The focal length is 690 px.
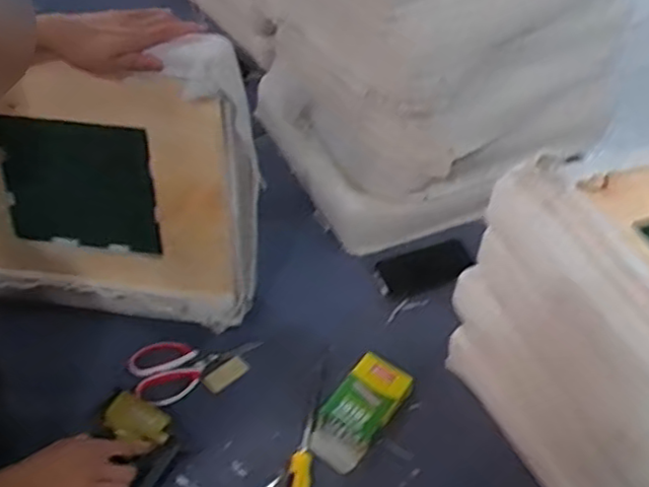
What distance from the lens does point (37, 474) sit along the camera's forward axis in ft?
2.794

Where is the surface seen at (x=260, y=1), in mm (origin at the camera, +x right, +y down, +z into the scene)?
(-121, -456, 1300)

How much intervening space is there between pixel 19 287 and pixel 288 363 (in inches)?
17.85

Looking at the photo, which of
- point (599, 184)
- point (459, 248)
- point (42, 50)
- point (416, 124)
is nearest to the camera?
point (599, 184)

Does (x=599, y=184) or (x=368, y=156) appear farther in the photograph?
(x=368, y=156)

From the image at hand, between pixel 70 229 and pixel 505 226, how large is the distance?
68.3 centimetres

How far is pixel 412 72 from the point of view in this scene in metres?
0.972

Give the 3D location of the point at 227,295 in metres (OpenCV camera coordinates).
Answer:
(-0.147, 0.079, 1.050)

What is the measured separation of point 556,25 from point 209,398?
0.780 m

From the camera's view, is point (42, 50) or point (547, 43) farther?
point (547, 43)

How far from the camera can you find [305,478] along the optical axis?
0.913m

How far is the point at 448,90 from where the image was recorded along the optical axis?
39.38 inches

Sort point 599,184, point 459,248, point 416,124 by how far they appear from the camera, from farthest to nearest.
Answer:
point 459,248 > point 416,124 > point 599,184

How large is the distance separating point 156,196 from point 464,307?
0.465m

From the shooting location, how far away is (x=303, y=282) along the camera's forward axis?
1099 mm

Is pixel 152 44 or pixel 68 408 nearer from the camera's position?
pixel 152 44

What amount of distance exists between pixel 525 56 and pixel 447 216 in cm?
28.8

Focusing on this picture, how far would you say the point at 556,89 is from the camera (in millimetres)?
1160

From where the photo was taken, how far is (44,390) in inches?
42.80

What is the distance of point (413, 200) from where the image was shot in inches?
45.21

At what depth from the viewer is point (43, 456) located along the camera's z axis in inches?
34.77

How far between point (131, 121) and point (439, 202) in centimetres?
52.1

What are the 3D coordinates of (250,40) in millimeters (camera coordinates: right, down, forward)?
(-159, -439, 1489)
